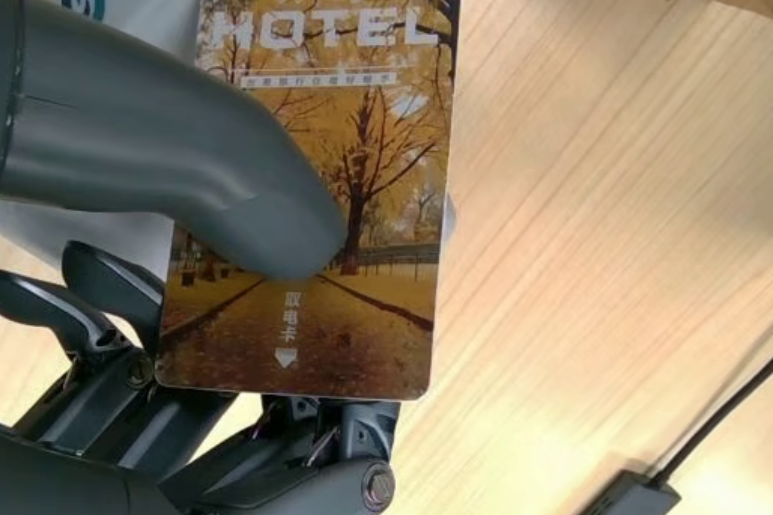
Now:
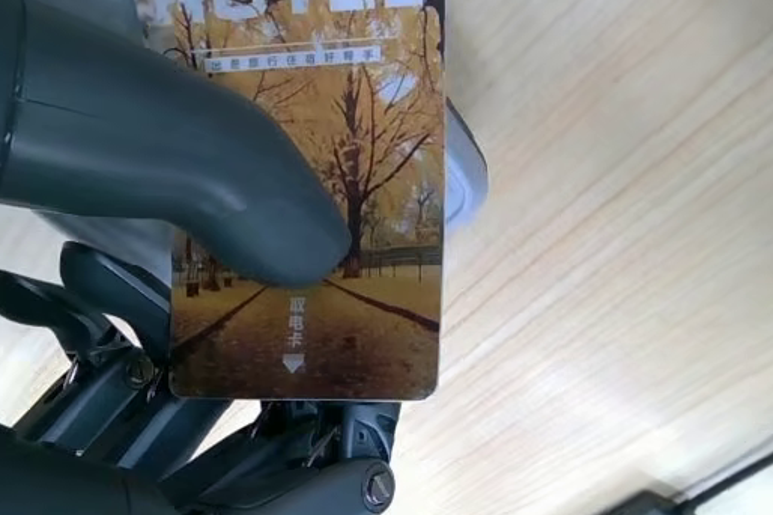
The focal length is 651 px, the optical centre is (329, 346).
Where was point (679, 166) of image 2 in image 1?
[587, 172]
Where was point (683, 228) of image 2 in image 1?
[601, 222]
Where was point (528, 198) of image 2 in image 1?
[476, 217]
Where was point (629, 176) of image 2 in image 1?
[551, 187]
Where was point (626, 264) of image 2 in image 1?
[563, 261]
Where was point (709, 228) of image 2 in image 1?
[621, 219]
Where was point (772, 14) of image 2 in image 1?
[627, 47]
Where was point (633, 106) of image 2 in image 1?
[543, 130]
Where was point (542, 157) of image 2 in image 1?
[481, 182]
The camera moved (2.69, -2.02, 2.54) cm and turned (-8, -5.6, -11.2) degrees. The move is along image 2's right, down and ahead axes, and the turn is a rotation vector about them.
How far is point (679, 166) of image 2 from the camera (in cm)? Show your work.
Match in image 1: (587, 172)
Lens distortion: small
Corrected for the turn = (587, 172) rotated by (8, 5.6, 11.2) degrees = (719, 126)
Disparity in x = 719 - 679 = 40 px
Pixels from centre = 719 - 329 = 390 px
Depth = (focal length * move right - pixels from centre * move ahead) / disparity = (651 * 2.69 - 390 * 2.54) / 40 = (1751.19 - 990.6) / 40 = 760.59 / 40 = 19.0 cm
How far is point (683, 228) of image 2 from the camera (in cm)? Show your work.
Match in image 1: (601, 222)
Lens distortion: small
Corrected for the turn = (601, 222) rotated by (8, 5.6, 11.2) degrees = (720, 184)
Disparity in y = 184 - 228 = -44 px
Pixels from centre = 184 - 346 = -162 px
Depth = (focal length * move down - pixels from centre * move ahead) / disparity = (651 * (-2.02) - (-162) * 2.54) / (-44) = (-1315.02 - (-411.48)) / (-44) = -903.54 / (-44) = 20.5 cm
